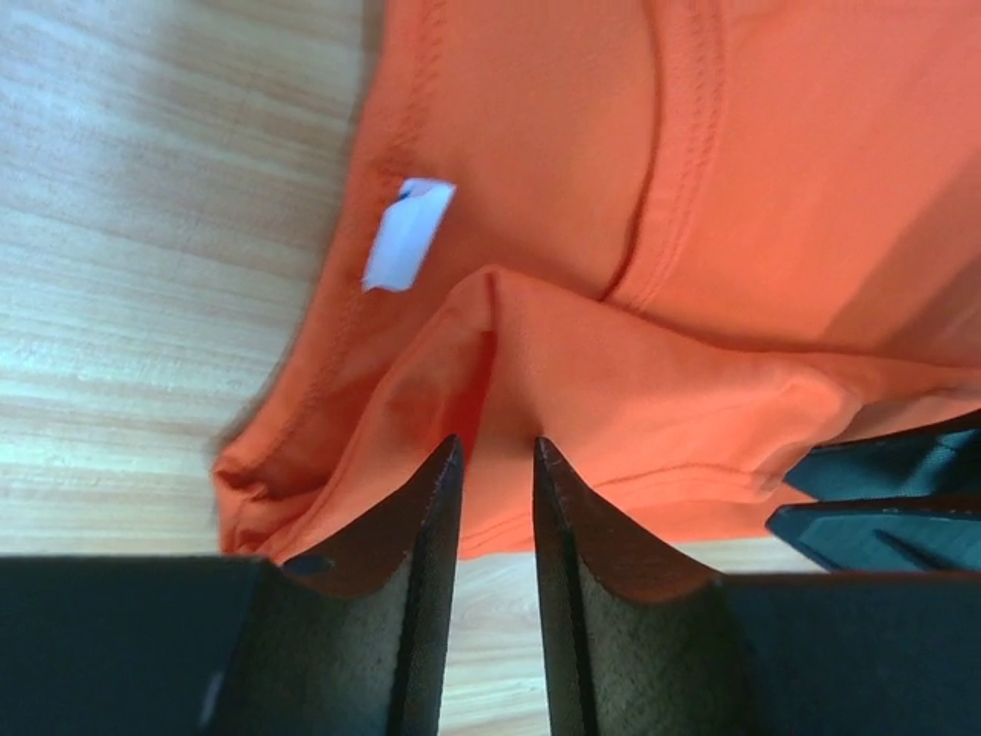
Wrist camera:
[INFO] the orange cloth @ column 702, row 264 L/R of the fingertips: right
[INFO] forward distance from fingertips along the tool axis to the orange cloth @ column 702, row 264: 0.057 metres
